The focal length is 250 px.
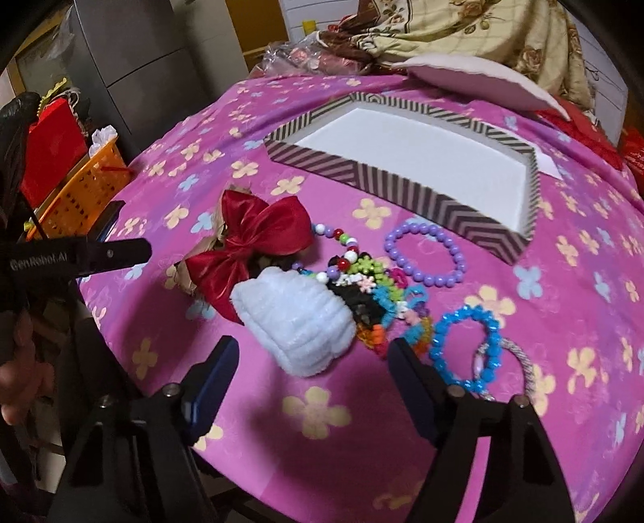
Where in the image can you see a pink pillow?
(475, 76)

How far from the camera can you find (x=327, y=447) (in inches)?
5.14

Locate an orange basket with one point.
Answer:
(81, 193)

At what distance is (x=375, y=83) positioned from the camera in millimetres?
489

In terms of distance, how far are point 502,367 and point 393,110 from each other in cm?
41.4

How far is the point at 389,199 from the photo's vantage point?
230 mm

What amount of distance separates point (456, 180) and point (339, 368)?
0.795 ft

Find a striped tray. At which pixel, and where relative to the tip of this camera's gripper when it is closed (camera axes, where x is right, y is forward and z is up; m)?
(386,177), offset (0.069, 0.079, 0.127)

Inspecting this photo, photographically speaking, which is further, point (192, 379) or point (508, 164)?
point (508, 164)

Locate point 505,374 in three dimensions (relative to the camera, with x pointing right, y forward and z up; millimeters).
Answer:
(142, 126, -72)

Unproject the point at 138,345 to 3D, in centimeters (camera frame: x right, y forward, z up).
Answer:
(-17.4, 19.7, -7.1)

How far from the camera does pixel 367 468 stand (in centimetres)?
11.8

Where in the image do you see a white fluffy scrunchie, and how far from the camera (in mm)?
(300, 317), 143 mm

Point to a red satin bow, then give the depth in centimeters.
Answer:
(257, 237), 19.0 centimeters

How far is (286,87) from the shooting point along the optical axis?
575 mm

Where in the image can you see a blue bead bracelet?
(467, 345)

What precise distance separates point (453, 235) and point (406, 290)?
3.12 inches

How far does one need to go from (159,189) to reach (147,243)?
0.918 ft

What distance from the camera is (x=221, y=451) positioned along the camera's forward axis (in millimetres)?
137

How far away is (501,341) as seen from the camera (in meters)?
0.132

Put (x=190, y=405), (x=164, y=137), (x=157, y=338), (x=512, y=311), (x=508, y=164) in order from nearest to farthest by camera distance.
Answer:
(x=190, y=405), (x=512, y=311), (x=157, y=338), (x=508, y=164), (x=164, y=137)

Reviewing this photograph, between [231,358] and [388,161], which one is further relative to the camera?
[388,161]

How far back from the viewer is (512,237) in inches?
5.88
